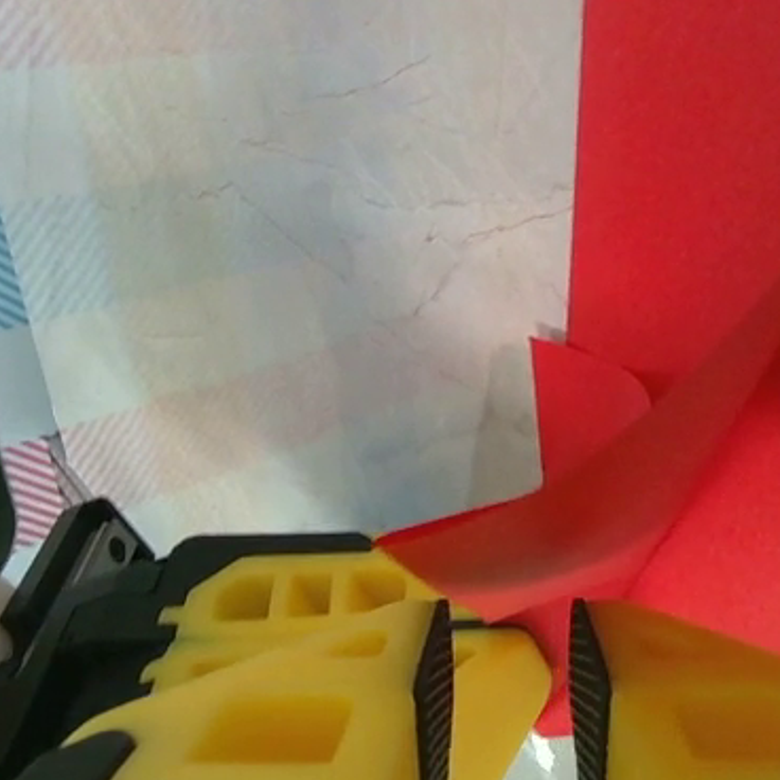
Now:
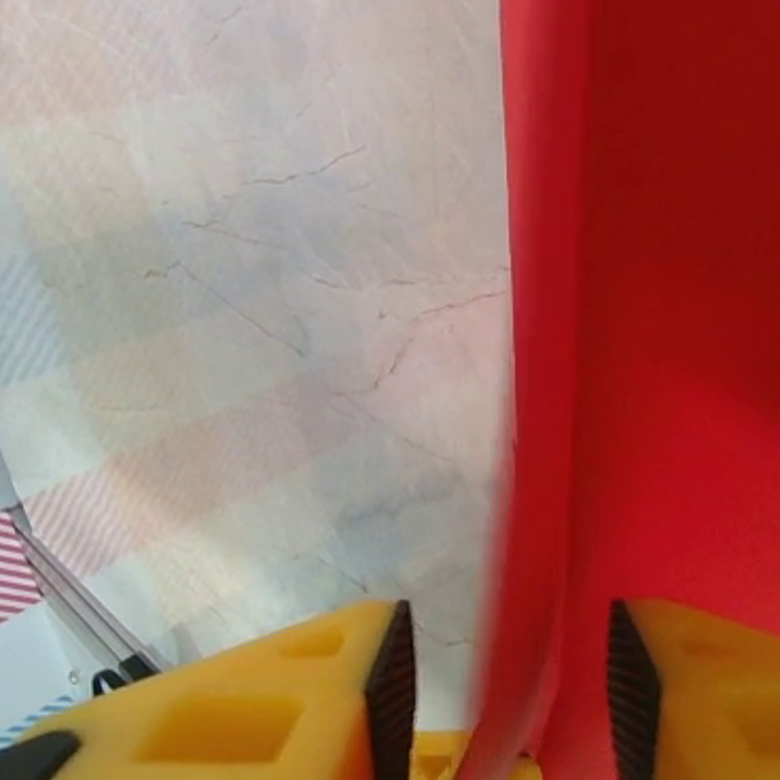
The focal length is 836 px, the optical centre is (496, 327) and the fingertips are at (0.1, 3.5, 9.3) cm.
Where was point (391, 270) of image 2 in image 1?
[443, 189]
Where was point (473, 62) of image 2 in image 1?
out of view
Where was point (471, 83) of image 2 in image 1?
out of view
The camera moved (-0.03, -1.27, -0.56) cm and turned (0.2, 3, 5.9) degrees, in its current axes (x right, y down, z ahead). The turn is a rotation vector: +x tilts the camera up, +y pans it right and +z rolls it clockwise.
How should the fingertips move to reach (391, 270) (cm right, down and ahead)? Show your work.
In image 1: (443, 189)
Lens distortion: small
Without the rotation = (443, 189) rotated by (-0.2, -3, -5.9) degrees = (385, 200)
Disparity in y = 200 - 270 = -70 px
Pixels from centre = 200 - 327 = -127 px
Depth = (focal length * move down - pixels from centre * move ahead) / disparity = (836 * (-1.27) - (-127) * (-0.56)) / (-70) = (-1061.72 - 71.12) / (-70) = -1132.84 / (-70) = 16.2 cm
Right of the camera = (x - centre x) * depth / focal length = (391 - 496) * 16.2 / 836 = -2.0 cm
Down from the camera = (y - centre y) * depth / focal length = (270 - 327) * 16.2 / 836 = -1.1 cm
Offset = (right, down, depth) - fingertips = (-2.0, -1.1, 16.2) - (0.1, 3.5, 9.3) = (-2.1, -4.6, 6.9) cm
Between the fingers? no
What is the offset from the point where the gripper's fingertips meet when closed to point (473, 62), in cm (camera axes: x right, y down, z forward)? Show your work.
In image 1: out of view, so can't triangulate
Depth ~ 12.8 cm
Right of the camera = (x - centre x) * depth / focal length = (473 - 496) * 12.8 / 836 = -0.4 cm
Down from the camera = (y - centre y) * depth / focal length = (62 - 327) * 12.8 / 836 = -4.1 cm
Offset = (right, down, depth) - fingertips = (-0.4, -4.1, 12.8) - (0.1, 3.5, 9.3) = (-0.5, -7.6, 3.5) cm
Between the fingers? no
